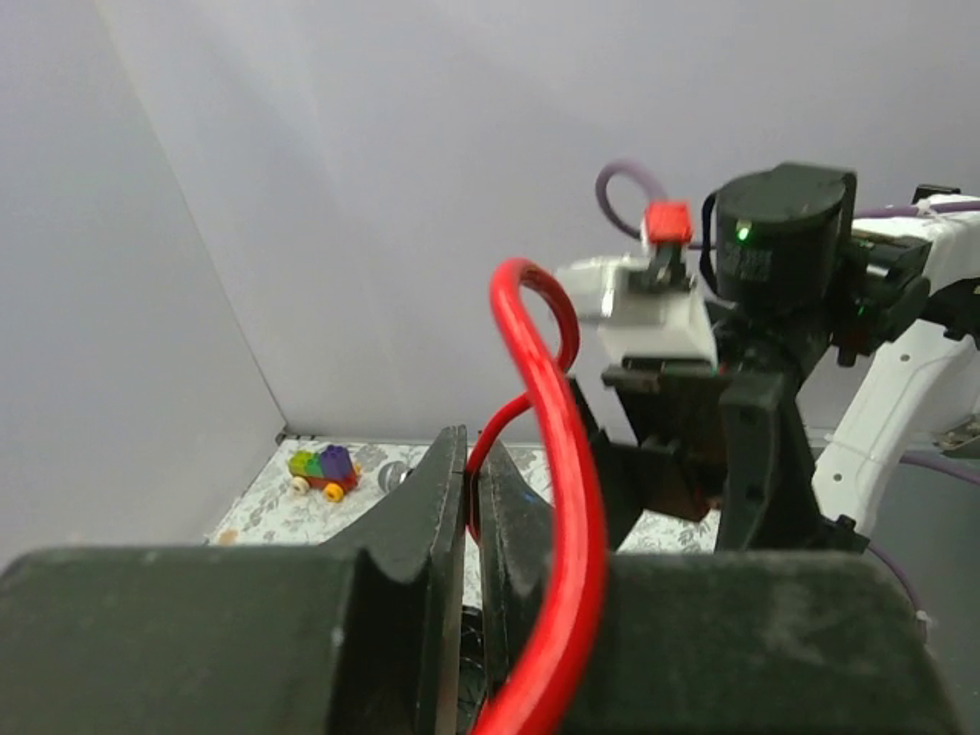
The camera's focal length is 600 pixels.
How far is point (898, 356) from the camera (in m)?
0.523
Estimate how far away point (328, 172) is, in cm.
76.7
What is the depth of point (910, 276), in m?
0.332
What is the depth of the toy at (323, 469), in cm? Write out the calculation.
True size ≈ 7.1 cm
Edges: (321, 452), (329, 499)
Apparent size = √((329 − 321)² + (499 − 452)²) = 48 px
Distance = focal length × true size ÷ apparent size = 600 × 7.1 ÷ 48 = 88.8 cm
